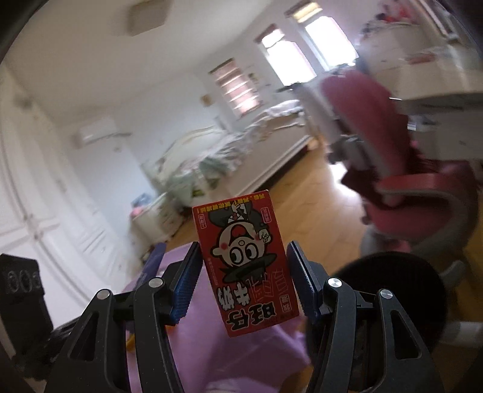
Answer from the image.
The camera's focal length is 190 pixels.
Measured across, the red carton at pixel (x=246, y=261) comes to 0.05 m.
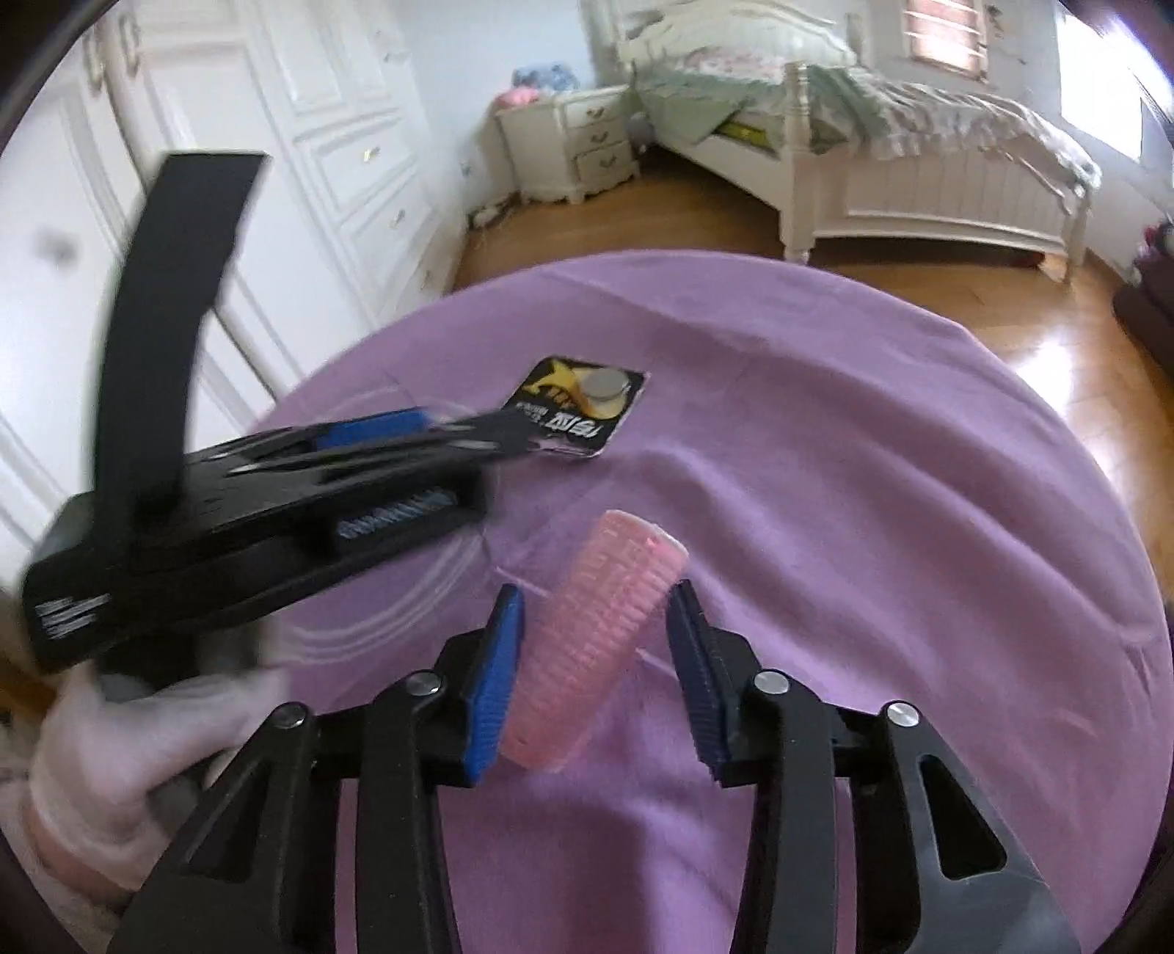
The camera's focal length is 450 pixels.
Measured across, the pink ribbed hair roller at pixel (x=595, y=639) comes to 0.03 m.
